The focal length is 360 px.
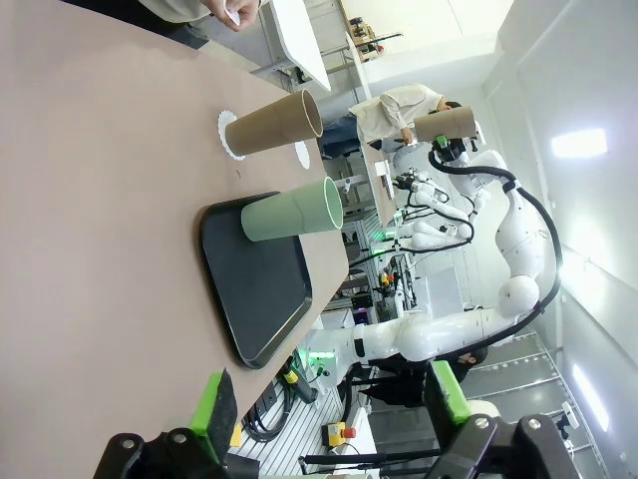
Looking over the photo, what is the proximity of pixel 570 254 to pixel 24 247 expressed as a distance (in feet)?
13.609

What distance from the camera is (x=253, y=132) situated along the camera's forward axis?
1.937 ft

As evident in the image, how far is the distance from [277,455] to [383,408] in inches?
153.79

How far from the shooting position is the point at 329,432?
42.04 inches

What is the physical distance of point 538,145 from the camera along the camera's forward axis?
3.452 metres

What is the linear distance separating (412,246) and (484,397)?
2.298 meters

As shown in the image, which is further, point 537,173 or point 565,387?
point 537,173

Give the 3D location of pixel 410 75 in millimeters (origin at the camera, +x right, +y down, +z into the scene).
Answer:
(1076, -1902, 3753)

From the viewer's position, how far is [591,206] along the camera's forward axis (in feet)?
8.490

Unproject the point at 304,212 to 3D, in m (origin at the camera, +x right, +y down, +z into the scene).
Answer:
(-0.018, -0.046, 0.554)

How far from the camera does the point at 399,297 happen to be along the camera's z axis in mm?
2678

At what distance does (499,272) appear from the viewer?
4848 millimetres

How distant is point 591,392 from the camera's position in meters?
2.654

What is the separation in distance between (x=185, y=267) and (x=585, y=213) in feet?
11.617

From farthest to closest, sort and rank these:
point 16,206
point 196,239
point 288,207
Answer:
1. point 288,207
2. point 196,239
3. point 16,206

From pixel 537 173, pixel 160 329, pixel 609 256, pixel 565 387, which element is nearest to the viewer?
pixel 160 329

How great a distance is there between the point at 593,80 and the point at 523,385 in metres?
3.288

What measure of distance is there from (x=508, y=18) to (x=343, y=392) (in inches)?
162.47

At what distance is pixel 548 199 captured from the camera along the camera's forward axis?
3532 millimetres

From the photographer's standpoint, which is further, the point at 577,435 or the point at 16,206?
the point at 577,435

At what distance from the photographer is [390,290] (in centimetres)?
269.0

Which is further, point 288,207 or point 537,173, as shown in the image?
point 537,173

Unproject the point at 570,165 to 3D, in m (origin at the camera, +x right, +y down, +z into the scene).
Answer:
(2.462, -0.742, 2.840)
